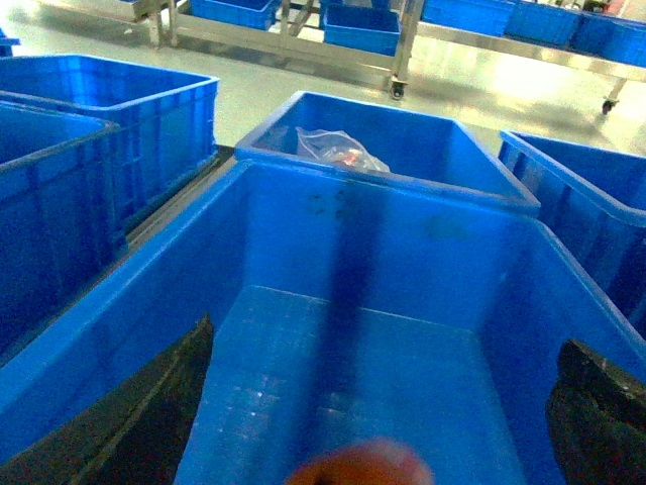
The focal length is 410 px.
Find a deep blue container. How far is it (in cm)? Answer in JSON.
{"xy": [378, 307], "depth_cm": 48.8}
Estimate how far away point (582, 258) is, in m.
0.519
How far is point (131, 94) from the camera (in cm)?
87.5
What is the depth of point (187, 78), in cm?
85.1
